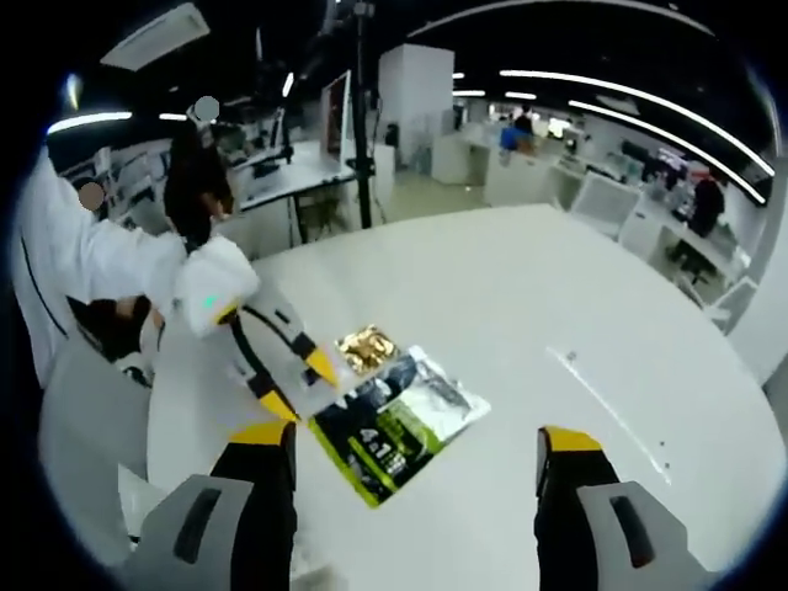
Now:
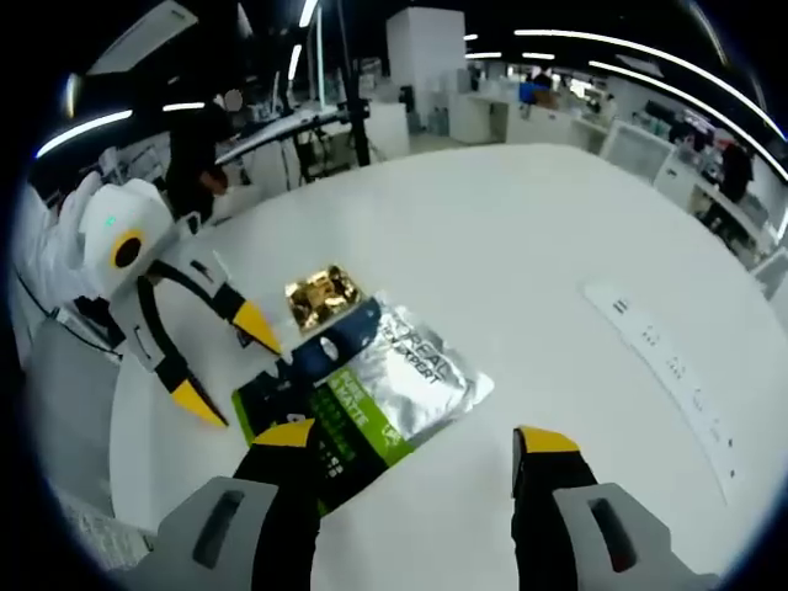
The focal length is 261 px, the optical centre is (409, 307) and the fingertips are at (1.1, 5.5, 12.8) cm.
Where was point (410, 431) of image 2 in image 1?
[444, 435]
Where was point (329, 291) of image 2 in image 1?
[373, 346]
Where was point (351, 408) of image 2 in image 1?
[407, 423]
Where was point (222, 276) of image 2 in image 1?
[300, 327]
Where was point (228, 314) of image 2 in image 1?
[301, 354]
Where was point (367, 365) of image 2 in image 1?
[412, 396]
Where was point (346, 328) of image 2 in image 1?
[393, 374]
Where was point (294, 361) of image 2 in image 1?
[358, 396]
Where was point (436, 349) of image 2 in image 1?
[453, 386]
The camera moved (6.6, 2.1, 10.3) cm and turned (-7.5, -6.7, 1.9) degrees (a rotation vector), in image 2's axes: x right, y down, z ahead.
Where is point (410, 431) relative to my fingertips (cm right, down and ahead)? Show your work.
In image 1: (444, 435)
Lens distortion: small
With the camera's turn undone = (444, 435) rotated by (7.5, 6.7, -1.9) degrees = (477, 396)
Shift in x = 477 - 410 = 67 px
Pixels from centre = 477 - 409 = 68 px
Depth = (focal length * move right - pixels from centre * move ahead) / shift = (261 * 6.6 - 68 * 10.3) / 67 = (1722.6 - 700.4) / 67 = 1022.2 / 67 = 15.3 cm
Right of the camera ~ 0.0 cm
Down from the camera ~ 7.9 cm
From the fingertips = (right, down, depth) - fingertips = (0.0, 7.9, 15.3) - (1.1, 5.5, 12.8) = (-1.1, 2.4, 2.5) cm
If I closed now, would that point be between the fingertips? no
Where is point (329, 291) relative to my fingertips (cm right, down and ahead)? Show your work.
In image 1: (373, 346)
Lens distortion: small
With the camera's turn undone = (373, 346) rotated by (7.5, 6.7, -1.9) degrees = (405, 312)
Shift in x = 405 - 329 = 76 px
Pixels from centre = 405 - 409 = -4 px
Depth = (focal length * move right - pixels from centre * move ahead) / shift = (261 * 6.6 - (-4) * 10.3) / 76 = (1722.6 - (-41.2)) / 76 = 1763.8 / 76 = 23.2 cm
Right of the camera ~ -7.4 cm
Down from the camera ~ -1.5 cm
From the fingertips = (right, down, depth) - fingertips = (-7.4, -1.5, 23.2) - (1.1, 5.5, 12.8) = (-8.5, -7.0, 10.4) cm
If I closed now, would that point be between the fingertips? no
